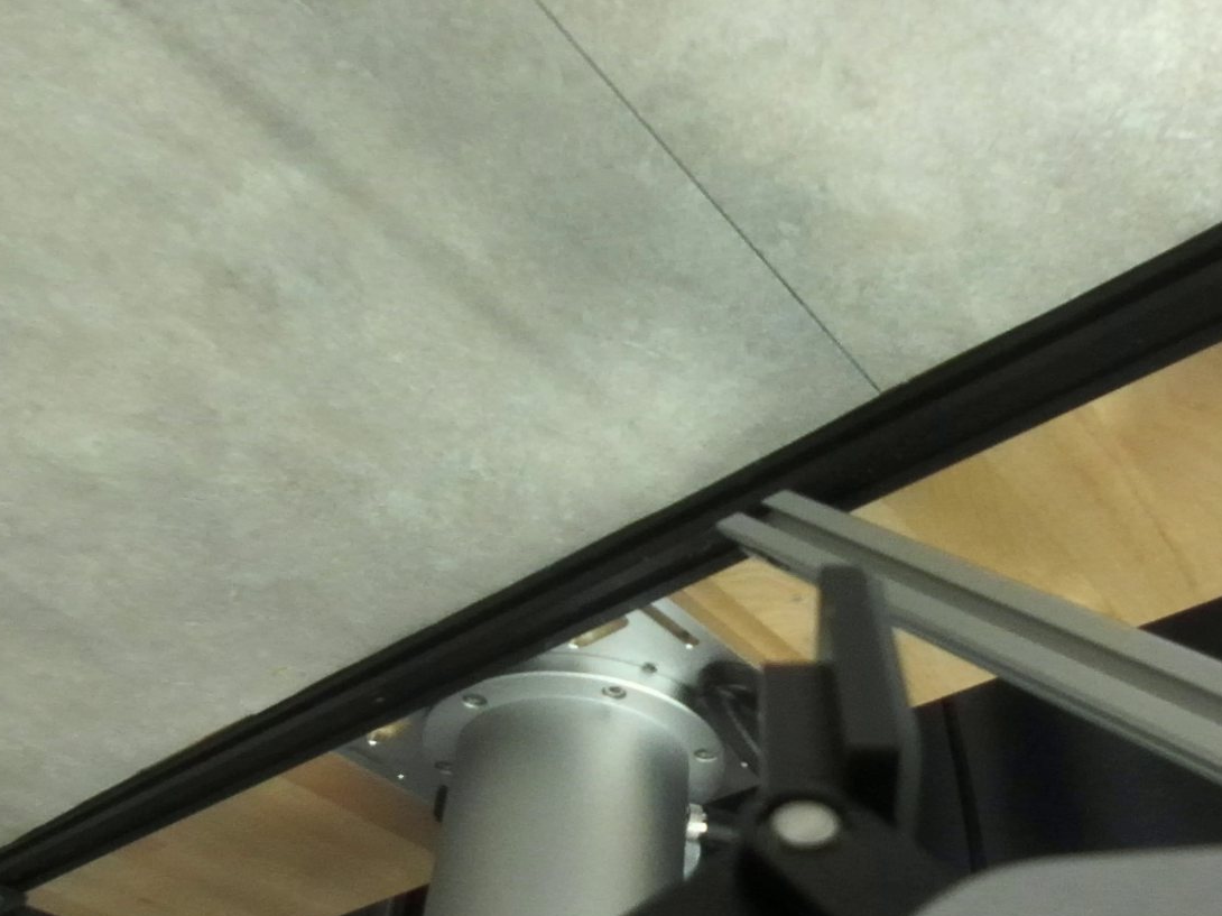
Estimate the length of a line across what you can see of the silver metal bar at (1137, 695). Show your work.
Physical span ≈ 2.2 cm
Edge pixels: (1122, 734), (1160, 637)
Span in the image = √((1160 − 1122)² + (734 − 637)²) = 104 px
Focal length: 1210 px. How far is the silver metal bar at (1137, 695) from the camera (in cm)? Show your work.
Distance = focal length × physical span ÷ span in the image = 1210 × 2.2 ÷ 104 = 25.6 cm
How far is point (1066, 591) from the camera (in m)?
0.41
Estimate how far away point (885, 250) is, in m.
0.31
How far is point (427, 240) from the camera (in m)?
0.32
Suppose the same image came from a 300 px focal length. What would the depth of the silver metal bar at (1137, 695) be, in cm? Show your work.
Distance = focal length × physical span ÷ span in the image = 300 × 2.2 ÷ 104 = 6.3 cm
